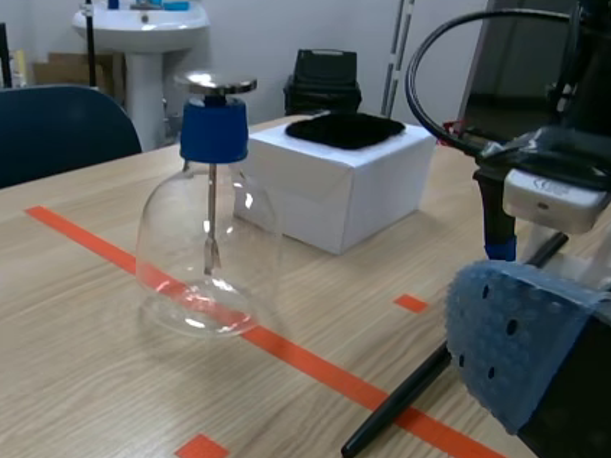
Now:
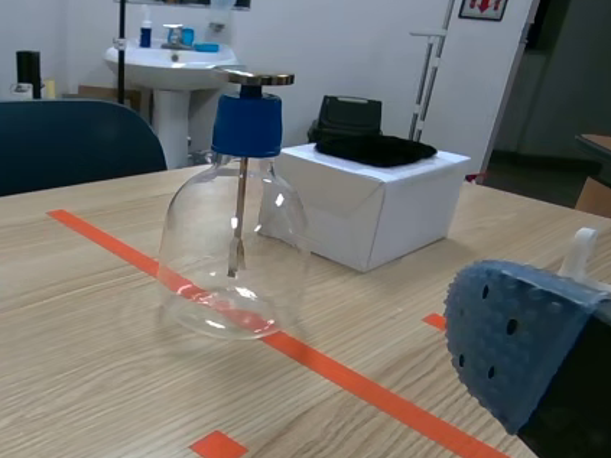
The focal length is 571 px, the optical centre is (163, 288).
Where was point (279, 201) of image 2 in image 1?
[248, 202]
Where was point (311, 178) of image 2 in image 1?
[282, 165]
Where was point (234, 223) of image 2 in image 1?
[207, 226]
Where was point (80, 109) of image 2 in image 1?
[51, 96]
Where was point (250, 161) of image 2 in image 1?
[219, 166]
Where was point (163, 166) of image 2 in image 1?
[138, 148]
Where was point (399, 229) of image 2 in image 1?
[370, 209]
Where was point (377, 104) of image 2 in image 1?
[352, 56]
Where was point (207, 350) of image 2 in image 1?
[187, 350]
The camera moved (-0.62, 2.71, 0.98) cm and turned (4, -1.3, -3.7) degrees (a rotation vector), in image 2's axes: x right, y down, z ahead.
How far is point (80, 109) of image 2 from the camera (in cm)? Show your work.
Same point in image 1: (51, 96)
Lens distortion: small
Corrected for the turn = (51, 96) rotated by (-4, 1.3, 3.7) degrees = (78, 134)
Disparity in y = 134 - 109 = 25 px
Pixels from centre = 134 - 288 = -154 px
Depth = (focal length * move down - pixels from centre * move ahead) / disparity = (571 * 2.71 - (-154) * 0.98) / 25 = (1547.41 - (-150.92)) / 25 = 1698.33 / 25 = 67.9 cm
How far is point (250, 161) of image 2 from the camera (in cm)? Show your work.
Same point in image 1: (219, 166)
Lens distortion: small
Corrected for the turn = (219, 166) rotated by (-4, 1.3, 3.7) degrees = (238, 211)
Disparity in y = 211 - 161 = 50 px
Pixels from centre = 211 - 288 = -77 px
Depth = (focal length * move down - pixels from centre * move ahead) / disparity = (571 * 2.71 - (-77) * 0.98) / 50 = (1547.41 - (-75.46)) / 50 = 1622.87 / 50 = 32.5 cm
